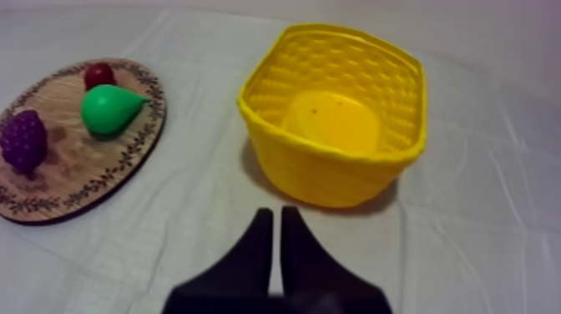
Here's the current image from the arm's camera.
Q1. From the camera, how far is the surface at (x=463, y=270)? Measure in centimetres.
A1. About 30.6 centimetres.

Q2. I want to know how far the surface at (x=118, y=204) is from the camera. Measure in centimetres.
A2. About 31.3 centimetres.

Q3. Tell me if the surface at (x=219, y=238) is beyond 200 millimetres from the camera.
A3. Yes.

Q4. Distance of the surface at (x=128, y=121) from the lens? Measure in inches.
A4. About 15.1 inches.

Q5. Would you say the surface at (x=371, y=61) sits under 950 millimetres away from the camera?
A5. Yes.

